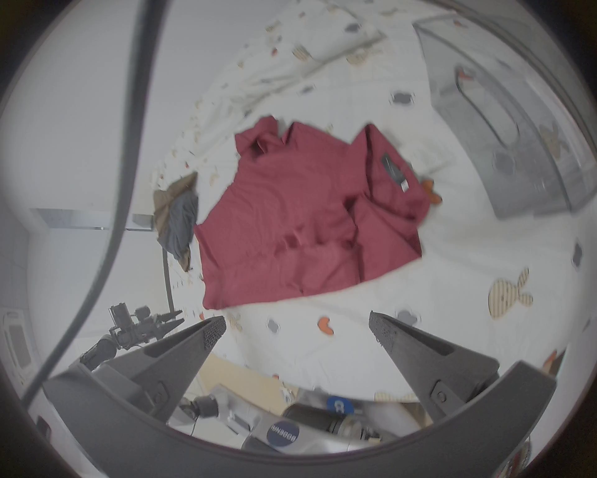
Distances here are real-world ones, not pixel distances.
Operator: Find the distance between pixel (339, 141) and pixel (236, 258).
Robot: 38.5 centimetres.
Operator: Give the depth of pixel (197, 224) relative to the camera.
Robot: 60.4 centimetres.
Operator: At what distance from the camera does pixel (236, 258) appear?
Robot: 43.8 centimetres.
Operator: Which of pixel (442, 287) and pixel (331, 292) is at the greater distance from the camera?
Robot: Pixel (331, 292).
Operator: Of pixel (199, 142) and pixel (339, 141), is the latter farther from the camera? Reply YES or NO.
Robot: NO.
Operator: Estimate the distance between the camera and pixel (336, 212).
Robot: 23.3 centimetres.
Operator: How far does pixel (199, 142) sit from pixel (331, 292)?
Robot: 79.4 centimetres.
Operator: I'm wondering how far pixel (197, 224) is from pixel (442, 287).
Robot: 76.6 centimetres.
